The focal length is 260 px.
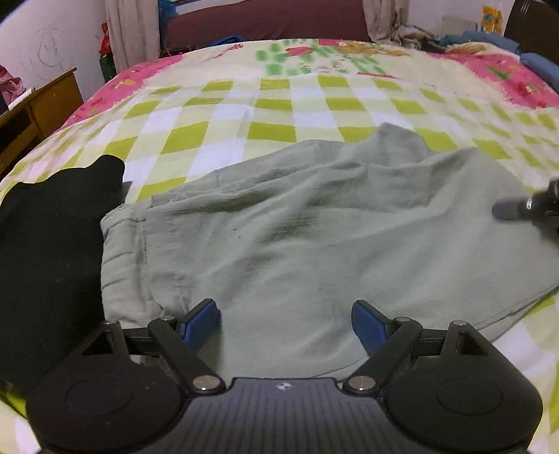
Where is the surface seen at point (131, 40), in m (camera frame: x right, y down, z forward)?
(-1.158, -1.488, 1.455)

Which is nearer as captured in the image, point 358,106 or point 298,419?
point 298,419

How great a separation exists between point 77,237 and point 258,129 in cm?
22.9

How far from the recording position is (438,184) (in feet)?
0.627

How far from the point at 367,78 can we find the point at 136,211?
503mm

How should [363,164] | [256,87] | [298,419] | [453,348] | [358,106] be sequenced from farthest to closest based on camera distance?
1. [256,87]
2. [358,106]
3. [363,164]
4. [453,348]
5. [298,419]

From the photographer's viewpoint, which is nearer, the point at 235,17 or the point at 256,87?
the point at 256,87

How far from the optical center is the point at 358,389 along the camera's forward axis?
0.176 ft

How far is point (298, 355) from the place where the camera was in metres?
0.124

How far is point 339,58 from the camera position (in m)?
0.599

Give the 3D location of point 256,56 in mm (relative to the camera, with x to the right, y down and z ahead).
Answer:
(-69, -519, 681)

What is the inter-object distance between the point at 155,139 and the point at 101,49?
87.84 inches

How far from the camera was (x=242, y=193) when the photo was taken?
0.562 feet

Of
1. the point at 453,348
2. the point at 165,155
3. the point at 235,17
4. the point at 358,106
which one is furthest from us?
the point at 235,17

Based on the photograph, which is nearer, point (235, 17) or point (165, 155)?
point (165, 155)

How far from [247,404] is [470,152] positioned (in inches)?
11.54

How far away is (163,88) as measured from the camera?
18.48 inches

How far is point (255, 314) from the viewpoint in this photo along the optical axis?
0.445 feet

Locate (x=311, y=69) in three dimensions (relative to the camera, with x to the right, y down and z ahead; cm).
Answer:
(7.1, -35.6, 51.8)

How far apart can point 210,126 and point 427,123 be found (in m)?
0.307

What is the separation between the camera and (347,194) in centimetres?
17.7

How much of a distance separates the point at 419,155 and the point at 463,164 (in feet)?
0.164

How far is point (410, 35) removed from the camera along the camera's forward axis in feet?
4.611
